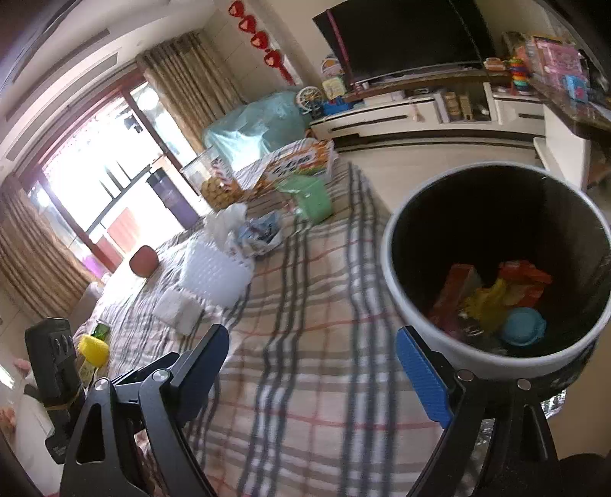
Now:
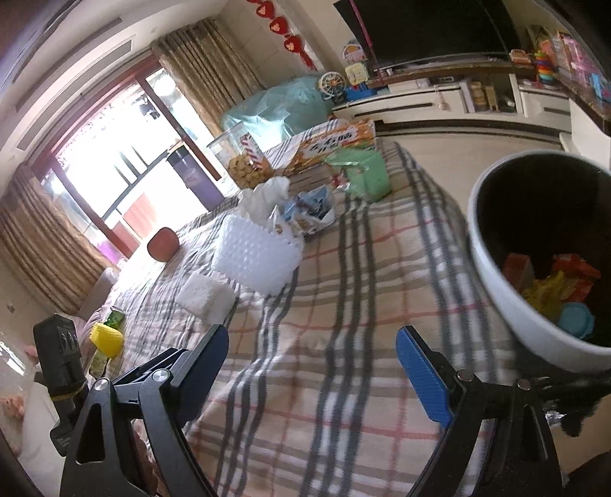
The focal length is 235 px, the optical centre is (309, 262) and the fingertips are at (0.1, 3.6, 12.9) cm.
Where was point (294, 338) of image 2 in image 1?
[240, 342]
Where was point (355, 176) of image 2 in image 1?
[301, 201]
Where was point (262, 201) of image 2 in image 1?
[223, 225]
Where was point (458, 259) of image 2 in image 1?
[371, 275]
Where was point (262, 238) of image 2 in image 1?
[218, 260]
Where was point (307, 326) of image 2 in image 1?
[253, 333]
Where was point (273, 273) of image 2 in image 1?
[228, 289]
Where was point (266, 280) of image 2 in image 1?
[222, 294]
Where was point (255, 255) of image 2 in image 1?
[212, 274]
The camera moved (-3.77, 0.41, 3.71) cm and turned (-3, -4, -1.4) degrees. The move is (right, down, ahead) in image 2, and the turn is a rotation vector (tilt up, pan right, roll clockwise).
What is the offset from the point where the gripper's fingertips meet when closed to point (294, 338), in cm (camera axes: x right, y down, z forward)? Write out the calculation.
Same point in image 1: (240, 342)
Lens distortion: too large to triangulate
Estimated depth ≈ 16.5 cm
Right of the camera ≈ -1.1 cm
Down from the camera ≈ 5.6 cm
From the fingertips = (right, down, depth) − fingertips = (-1.1, 5.6, 16.5) − (0.1, 3.6, 12.9) = (-1.2, 2.0, 3.6) cm
Between the fingers? no
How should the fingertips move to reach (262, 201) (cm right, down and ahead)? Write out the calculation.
Same point in image 1: (223, 225)
Lens distortion: too large to triangulate
Estimated depth ≈ 27.0 cm
Right of the camera ≈ -5.6 cm
Down from the camera ≈ -7.3 cm
From the fingertips = (right, down, depth) − fingertips = (-5.6, -7.3, 27.0) − (0.1, 3.6, 12.9) = (-5.7, -10.9, 14.1) cm
Between the fingers? no
